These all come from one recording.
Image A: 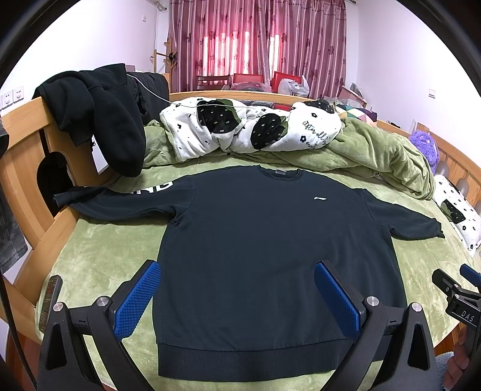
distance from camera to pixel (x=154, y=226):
42.6 cm
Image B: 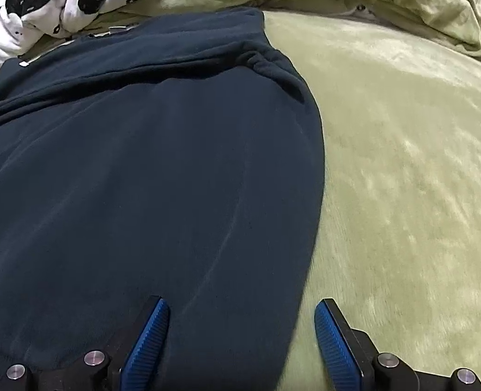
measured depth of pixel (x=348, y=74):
26.7 cm
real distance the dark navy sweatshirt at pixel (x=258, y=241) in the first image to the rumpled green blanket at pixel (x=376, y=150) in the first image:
65.6 cm
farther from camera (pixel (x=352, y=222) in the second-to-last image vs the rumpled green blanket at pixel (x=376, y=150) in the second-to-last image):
the rumpled green blanket at pixel (x=376, y=150) in the second-to-last image
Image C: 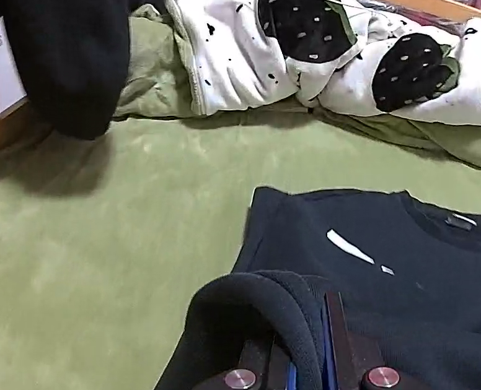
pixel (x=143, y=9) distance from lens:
59.3 cm
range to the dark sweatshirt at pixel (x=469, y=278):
36.5 cm
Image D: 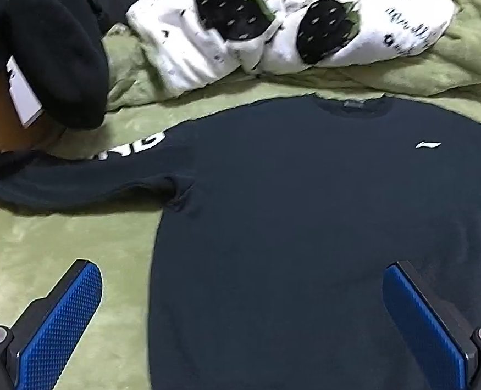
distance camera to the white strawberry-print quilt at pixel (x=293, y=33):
66.1 cm
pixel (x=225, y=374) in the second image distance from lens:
8.8 cm
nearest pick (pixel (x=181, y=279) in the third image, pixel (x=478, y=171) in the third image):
pixel (x=181, y=279) in the third image
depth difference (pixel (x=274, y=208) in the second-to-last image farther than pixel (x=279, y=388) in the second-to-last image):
33.1 cm
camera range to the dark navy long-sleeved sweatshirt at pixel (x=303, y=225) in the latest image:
41.4 cm
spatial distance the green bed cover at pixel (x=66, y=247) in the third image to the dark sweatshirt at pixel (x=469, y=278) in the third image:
44.3 cm
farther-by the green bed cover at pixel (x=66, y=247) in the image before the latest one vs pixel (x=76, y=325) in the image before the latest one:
7.4 cm
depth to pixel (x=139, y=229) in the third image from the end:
13.4 cm
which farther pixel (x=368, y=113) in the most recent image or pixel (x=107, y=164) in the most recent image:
pixel (x=368, y=113) in the most recent image
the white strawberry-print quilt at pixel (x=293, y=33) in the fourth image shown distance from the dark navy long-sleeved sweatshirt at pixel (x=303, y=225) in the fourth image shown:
45.7 cm
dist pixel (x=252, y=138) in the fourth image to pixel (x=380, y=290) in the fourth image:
32.7 cm
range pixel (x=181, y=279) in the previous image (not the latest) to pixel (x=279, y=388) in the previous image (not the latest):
29.0 cm
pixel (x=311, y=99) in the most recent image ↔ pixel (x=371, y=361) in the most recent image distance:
51.4 cm
